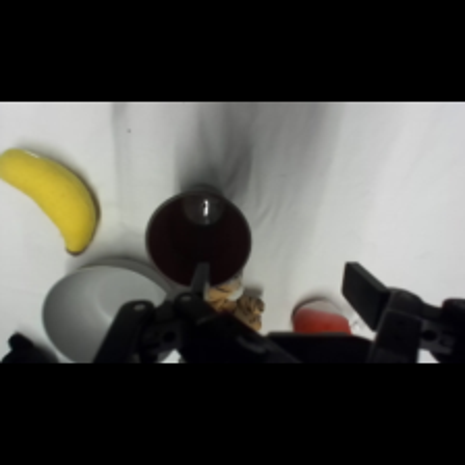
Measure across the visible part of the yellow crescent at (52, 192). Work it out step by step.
Actual size ≈ 5.6 cm
Edge pixels: (39, 205), (76, 172)
Apparent size = √((76 − 39)² + (205 − 172)²) = 50 px
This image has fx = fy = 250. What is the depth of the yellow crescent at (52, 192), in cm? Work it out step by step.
Distance from the camera = focal length × actual size / apparent size = 250 × 5.6 / 50 = 28.0 cm
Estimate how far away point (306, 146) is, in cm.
32.0
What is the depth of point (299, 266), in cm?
38.3
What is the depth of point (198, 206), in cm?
32.8
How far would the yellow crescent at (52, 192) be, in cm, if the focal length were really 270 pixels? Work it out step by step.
Distance from the camera = focal length × actual size / apparent size = 270 × 5.6 / 50 = 30.2 cm
